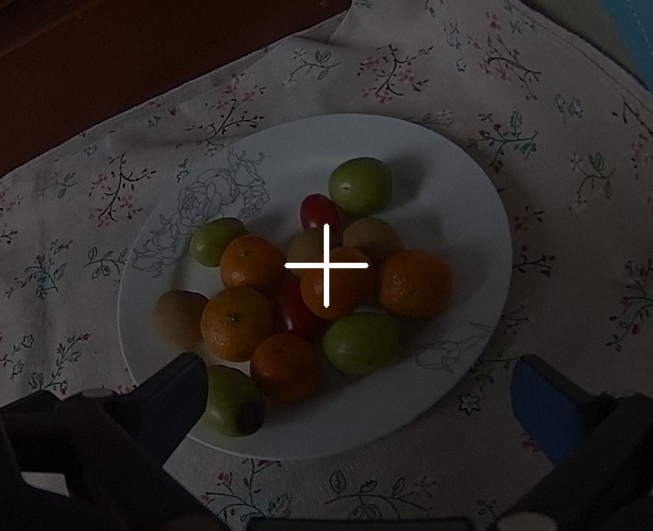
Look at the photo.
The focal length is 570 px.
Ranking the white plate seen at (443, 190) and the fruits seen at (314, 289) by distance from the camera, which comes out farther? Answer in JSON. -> {"answer": "white plate"}
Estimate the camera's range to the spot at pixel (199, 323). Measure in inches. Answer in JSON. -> {"answer_in": 10.6}
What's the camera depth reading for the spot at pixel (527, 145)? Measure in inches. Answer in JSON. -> {"answer_in": 11.7}
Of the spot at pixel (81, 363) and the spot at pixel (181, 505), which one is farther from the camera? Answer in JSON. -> {"answer": "spot at pixel (81, 363)"}
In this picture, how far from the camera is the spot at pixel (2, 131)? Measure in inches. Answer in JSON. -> {"answer_in": 14.9}
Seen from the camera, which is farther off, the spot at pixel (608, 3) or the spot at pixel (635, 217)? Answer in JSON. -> {"answer": "spot at pixel (635, 217)"}
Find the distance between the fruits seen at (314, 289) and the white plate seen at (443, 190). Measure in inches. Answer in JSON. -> {"answer_in": 3.7}
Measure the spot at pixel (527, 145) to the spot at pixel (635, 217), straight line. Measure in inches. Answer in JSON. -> {"answer_in": 3.5}
